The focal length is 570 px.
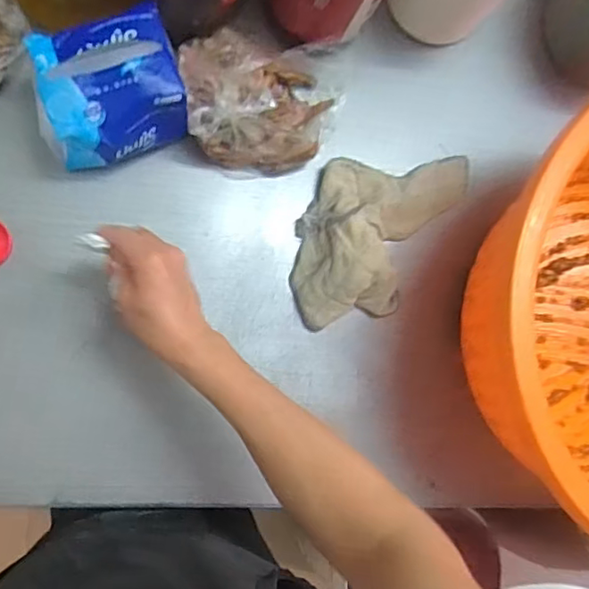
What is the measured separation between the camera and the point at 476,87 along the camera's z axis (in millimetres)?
663

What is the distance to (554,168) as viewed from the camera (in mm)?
472

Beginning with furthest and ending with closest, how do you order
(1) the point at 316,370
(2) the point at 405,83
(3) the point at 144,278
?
1. (2) the point at 405,83
2. (1) the point at 316,370
3. (3) the point at 144,278

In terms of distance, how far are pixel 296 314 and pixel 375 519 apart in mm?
249

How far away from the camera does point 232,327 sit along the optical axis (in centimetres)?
54.6

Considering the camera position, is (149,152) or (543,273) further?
(543,273)

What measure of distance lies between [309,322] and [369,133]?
20.1 centimetres

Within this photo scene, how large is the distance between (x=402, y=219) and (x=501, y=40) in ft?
0.78

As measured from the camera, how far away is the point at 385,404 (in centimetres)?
58.4

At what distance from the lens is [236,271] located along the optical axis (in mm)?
558

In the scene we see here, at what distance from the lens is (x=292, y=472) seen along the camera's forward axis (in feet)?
1.27

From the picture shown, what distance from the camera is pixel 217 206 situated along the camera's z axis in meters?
0.56

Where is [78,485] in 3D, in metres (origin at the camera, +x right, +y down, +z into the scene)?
(-0.199, 0.176, 0.483)

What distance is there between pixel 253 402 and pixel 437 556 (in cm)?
15.6

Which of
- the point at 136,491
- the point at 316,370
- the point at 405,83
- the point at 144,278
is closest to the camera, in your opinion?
the point at 144,278

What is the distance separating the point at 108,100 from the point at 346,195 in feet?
0.77

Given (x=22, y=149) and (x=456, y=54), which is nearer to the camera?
(x=22, y=149)

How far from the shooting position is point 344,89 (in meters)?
0.60

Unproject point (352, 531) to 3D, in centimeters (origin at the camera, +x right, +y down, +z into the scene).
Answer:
(3.7, 15.5, 36.1)

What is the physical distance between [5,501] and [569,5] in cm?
75.3

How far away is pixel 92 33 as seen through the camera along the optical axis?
0.47 metres

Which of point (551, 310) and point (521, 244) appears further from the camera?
point (551, 310)

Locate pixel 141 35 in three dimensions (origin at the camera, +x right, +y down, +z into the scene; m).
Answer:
(-0.126, -0.204, 0.476)
